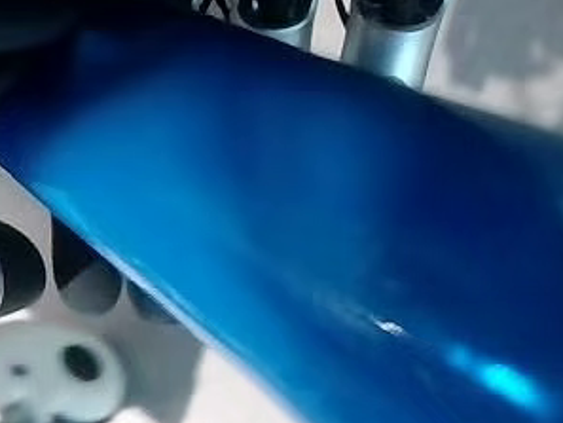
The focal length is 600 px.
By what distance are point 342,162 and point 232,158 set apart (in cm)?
1.3

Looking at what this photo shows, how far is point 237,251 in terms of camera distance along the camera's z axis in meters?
0.071

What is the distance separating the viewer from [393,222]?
67 mm

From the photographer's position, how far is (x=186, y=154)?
76 mm

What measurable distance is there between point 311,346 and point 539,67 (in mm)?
381

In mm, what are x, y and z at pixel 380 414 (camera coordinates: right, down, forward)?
(10, 20, 59)

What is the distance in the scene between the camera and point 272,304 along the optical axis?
0.067 meters

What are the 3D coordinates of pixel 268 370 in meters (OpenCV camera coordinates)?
(-0.001, 0.018, 0.066)

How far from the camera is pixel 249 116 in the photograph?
0.251ft

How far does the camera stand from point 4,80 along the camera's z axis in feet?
0.214

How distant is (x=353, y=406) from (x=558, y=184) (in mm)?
30

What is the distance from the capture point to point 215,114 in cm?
7.7

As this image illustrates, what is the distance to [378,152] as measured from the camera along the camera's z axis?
0.235 feet

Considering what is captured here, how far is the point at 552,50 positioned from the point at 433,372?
38.3 centimetres

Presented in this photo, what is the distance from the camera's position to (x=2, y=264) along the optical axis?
9.6cm

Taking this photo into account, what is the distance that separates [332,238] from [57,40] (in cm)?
4.8

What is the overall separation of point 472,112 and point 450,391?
3.4cm

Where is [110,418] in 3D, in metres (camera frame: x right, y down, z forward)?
(-0.176, 0.214, 0.588)
